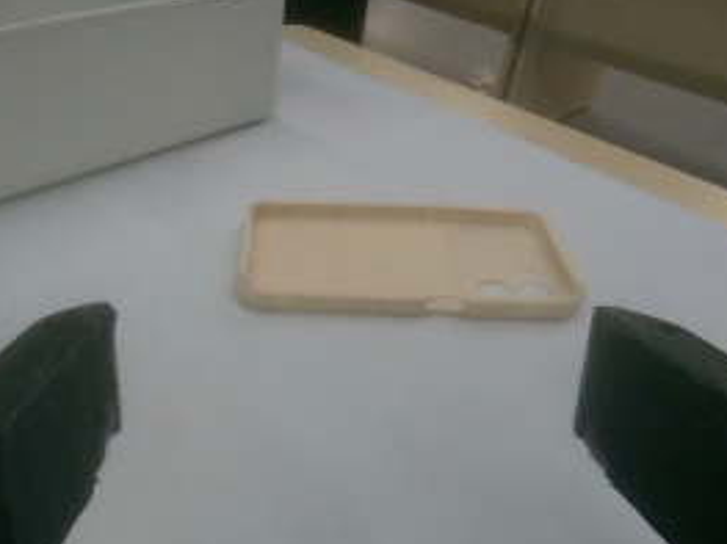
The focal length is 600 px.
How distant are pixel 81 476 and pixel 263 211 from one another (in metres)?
0.269

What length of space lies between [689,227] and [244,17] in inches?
11.62

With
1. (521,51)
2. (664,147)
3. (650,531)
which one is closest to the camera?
(650,531)

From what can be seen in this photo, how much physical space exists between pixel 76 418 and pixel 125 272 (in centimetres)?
23.4

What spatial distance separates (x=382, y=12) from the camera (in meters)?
2.645

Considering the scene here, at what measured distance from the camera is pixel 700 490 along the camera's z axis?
7.8 cm

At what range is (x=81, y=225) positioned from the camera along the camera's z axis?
0.316m

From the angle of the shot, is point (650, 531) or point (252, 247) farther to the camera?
point (252, 247)

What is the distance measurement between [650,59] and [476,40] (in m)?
0.898

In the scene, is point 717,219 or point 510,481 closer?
point 510,481

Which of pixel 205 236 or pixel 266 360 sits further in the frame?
pixel 205 236

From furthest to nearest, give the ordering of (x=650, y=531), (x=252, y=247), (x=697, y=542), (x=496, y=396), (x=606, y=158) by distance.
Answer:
1. (x=606, y=158)
2. (x=252, y=247)
3. (x=496, y=396)
4. (x=650, y=531)
5. (x=697, y=542)

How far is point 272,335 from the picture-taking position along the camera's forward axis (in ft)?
0.876

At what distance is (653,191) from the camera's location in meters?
0.448

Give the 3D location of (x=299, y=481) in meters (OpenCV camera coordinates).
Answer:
(-0.023, 0.076, 0.212)

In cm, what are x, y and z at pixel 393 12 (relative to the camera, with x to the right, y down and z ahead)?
(11.8, -109.6, 261.1)

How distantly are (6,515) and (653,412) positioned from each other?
80mm

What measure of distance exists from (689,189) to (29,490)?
48.3 centimetres

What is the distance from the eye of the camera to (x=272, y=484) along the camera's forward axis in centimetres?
20.9

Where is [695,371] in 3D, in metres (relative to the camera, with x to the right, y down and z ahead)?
(0.041, 0.012, 0.079)

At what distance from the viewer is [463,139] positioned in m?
0.443

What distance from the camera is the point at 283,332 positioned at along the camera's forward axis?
27.0cm

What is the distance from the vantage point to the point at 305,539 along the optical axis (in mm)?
195
